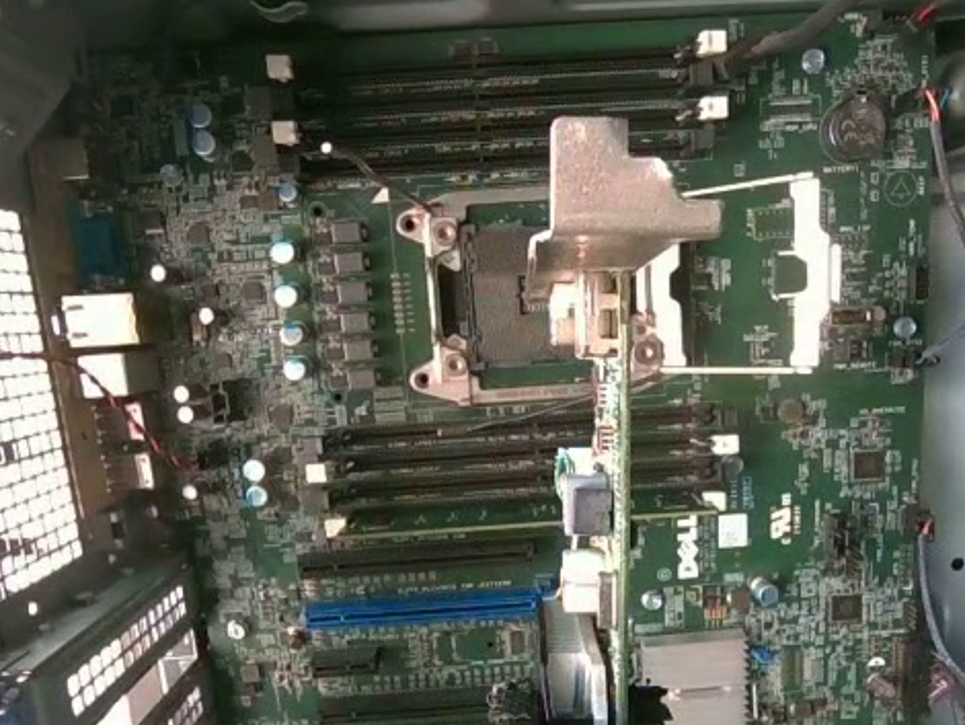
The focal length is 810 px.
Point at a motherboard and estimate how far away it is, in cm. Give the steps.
Location: (317, 216)
Edges: (110, 430), (920, 396)
Size in pixels = √((920 - 110)² + (430 - 396)²) = 811 px
Actual size ≈ 30.0 cm
Depth = focal length · actual size / size in pixels = 810 · 30.0 / 811 = 30.0 cm
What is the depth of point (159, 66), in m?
0.276
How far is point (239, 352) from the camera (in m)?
0.296
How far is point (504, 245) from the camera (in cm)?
28.9
